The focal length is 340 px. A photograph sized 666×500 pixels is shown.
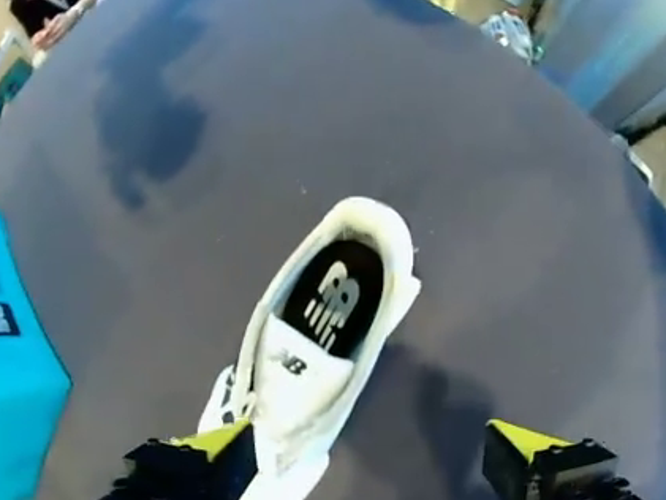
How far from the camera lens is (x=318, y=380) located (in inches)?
6.66

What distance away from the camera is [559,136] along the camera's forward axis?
29.7 cm

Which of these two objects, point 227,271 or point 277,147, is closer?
point 227,271

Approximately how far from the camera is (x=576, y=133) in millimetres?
298

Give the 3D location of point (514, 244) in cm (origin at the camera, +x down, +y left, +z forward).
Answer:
(-0.9, -16.5, 27.5)

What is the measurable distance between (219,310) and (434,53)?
1.168 ft

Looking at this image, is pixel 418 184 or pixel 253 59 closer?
pixel 418 184

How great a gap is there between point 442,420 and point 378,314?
0.457 feet

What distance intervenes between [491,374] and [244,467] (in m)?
0.238

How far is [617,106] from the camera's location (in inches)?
18.38

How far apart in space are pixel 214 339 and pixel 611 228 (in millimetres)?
419

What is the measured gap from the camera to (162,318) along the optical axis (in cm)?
28.5

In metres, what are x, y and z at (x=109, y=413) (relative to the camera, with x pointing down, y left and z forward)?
(0.160, 0.246, 0.268)

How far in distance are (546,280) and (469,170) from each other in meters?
0.128

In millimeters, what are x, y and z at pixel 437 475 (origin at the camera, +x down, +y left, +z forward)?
(197, -88, 235)

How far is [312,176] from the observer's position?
0.990ft

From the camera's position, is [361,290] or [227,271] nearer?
[361,290]

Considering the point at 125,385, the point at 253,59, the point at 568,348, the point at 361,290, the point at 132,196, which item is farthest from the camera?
the point at 253,59

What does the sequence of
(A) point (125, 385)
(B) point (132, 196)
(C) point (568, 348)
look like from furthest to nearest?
(B) point (132, 196) → (A) point (125, 385) → (C) point (568, 348)

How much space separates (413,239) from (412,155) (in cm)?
8.2

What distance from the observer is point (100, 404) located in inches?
10.67

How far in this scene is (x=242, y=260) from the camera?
29.0 centimetres

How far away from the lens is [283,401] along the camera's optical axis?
172 mm
